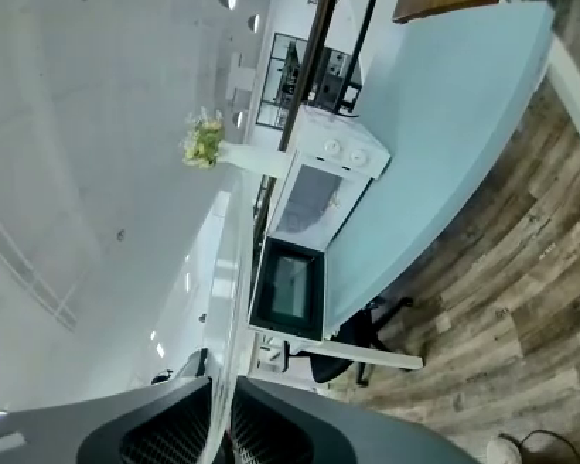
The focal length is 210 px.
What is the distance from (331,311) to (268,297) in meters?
0.208

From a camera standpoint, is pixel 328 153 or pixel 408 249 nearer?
pixel 408 249

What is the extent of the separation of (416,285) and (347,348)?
674 millimetres

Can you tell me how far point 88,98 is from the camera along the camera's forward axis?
1861 millimetres

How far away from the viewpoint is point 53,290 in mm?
1617

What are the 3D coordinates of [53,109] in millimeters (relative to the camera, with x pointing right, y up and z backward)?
(-2513, 1643, -1380)

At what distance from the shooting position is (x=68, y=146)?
1.731 metres

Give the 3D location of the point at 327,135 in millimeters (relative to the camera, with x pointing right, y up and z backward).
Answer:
(101, 244, -550)

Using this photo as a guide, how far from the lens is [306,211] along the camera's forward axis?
1007mm

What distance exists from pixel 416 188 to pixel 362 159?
0.163 m

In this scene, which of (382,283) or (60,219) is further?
(60,219)

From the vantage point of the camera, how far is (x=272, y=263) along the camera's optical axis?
74.1cm

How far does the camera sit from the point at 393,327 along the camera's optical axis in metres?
1.317

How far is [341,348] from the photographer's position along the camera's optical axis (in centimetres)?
87.7

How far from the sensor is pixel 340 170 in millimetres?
646

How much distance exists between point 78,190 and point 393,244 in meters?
3.451

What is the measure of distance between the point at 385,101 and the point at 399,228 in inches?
18.52

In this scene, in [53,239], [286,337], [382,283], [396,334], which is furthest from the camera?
[53,239]

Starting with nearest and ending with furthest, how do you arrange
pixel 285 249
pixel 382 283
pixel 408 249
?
1. pixel 408 249
2. pixel 382 283
3. pixel 285 249

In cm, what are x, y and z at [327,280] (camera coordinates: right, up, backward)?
(13.7, -16.9, -76.1)

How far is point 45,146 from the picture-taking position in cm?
139.8

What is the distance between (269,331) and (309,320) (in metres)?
0.140

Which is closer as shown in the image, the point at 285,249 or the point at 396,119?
the point at 396,119
